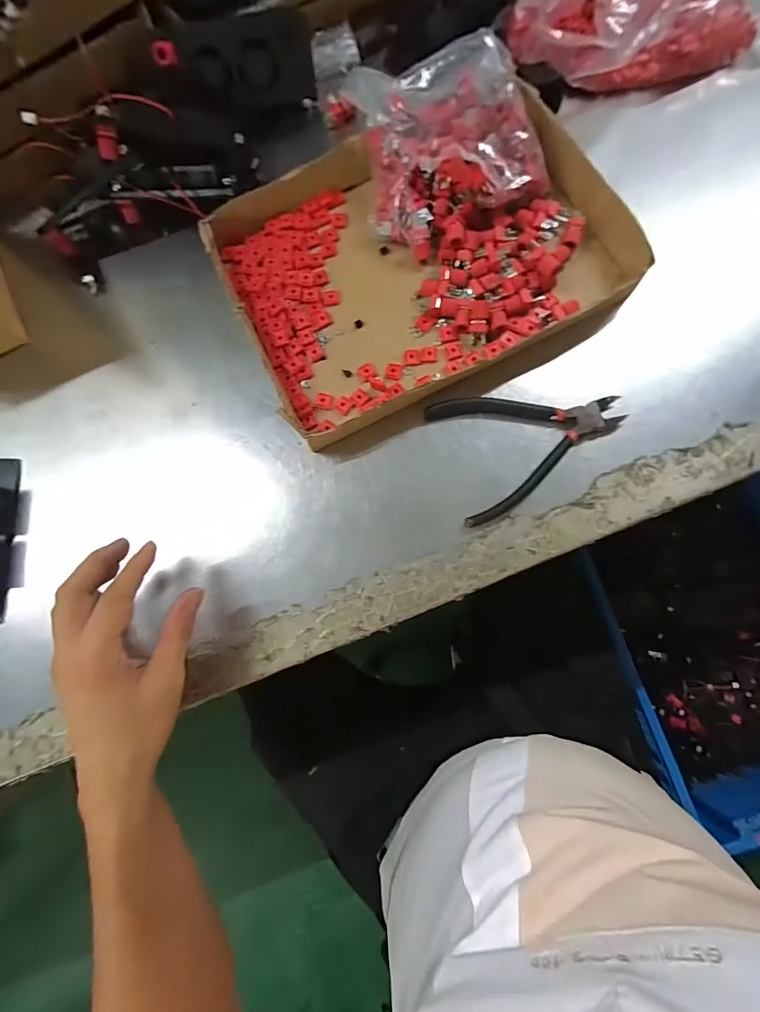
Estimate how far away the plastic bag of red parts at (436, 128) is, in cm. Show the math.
Edge pixels: (360, 67), (417, 245)
Real size across the line of sight ~ 15.4 cm
Size in the image = sqrt((417 - 360)**2 + (245 - 67)**2) = 187 px
Focal length ~ 450 px
Distance from the camera = focal length * real size / size in the image = 450 * 15.4 / 187 = 37.1 cm
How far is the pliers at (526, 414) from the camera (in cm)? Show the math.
Edge pixels: (424, 416), (626, 416)
Real size across the line of sight ~ 16.0 cm
Size in the image = 626 - 424 = 202 px
Distance from the camera = focal length * real size / size in the image = 450 * 16.0 / 202 = 35.6 cm
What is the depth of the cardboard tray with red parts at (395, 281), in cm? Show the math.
Edge pixels: (256, 346), (605, 178)
Real size across the line of sight ~ 32.7 cm
Size in the image = sqrt((605 - 256)**2 + (346 - 178)**2) = 387 px
Distance from the camera = focal length * real size / size in the image = 450 * 32.7 / 387 = 38.0 cm
